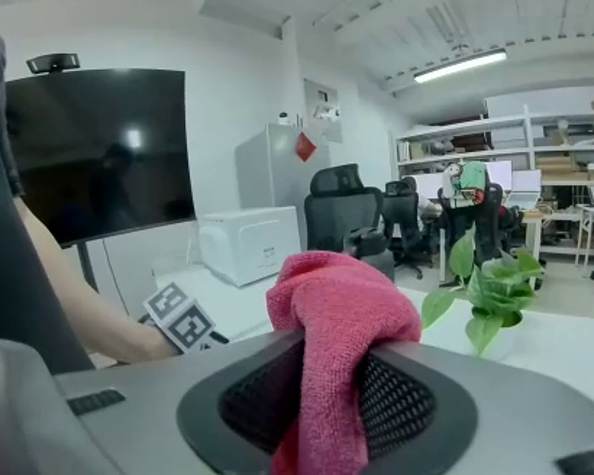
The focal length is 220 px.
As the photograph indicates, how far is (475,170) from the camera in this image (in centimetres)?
114.7

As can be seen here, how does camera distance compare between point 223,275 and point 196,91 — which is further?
point 196,91

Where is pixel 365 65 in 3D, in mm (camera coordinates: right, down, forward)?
(880, -2390, 2414)

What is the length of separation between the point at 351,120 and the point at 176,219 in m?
2.026

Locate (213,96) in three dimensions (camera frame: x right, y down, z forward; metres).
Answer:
(-0.689, -1.090, 1.507)

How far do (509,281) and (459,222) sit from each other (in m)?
1.583

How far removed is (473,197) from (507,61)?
106.24 inches

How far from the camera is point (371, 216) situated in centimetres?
107.0

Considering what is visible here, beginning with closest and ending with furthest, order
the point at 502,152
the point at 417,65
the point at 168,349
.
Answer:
1. the point at 168,349
2. the point at 502,152
3. the point at 417,65

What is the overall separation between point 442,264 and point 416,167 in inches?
71.90

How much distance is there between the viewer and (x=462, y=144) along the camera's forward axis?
3.381m

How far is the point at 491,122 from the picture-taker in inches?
71.51

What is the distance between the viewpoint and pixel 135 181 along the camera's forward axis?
2.647 feet

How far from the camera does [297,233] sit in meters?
0.901

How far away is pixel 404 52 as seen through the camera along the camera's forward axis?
2041 mm

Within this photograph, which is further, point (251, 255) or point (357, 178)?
point (357, 178)

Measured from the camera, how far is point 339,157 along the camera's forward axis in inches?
82.38
